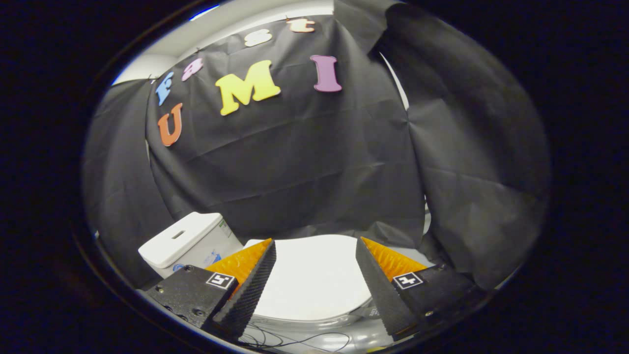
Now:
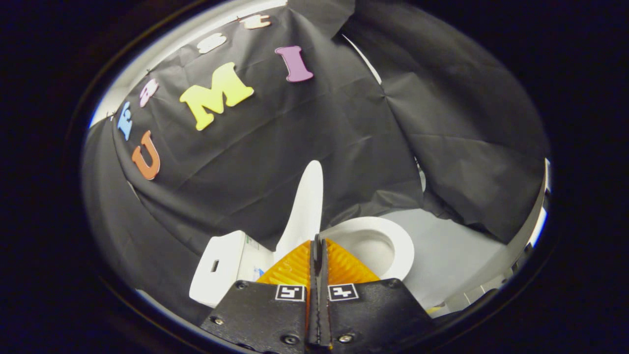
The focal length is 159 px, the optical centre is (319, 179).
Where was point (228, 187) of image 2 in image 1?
[230, 175]
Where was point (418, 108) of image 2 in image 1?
[438, 139]
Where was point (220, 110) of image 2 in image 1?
[246, 101]
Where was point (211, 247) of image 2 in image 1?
[185, 219]
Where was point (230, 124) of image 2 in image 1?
[250, 117]
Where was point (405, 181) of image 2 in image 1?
[408, 218]
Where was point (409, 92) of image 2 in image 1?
[433, 121]
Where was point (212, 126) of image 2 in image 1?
[235, 114]
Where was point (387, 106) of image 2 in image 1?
[408, 133]
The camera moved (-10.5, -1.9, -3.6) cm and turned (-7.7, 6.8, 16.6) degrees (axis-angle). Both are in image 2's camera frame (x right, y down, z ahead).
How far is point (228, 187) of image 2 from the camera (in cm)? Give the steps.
Same point in image 1: (230, 175)
Lens distortion: too large to triangulate
Estimated depth ≈ 87.6 cm
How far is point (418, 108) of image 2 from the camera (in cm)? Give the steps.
Same point in image 1: (438, 139)
Lens distortion: too large to triangulate
Estimated depth ≈ 60.0 cm
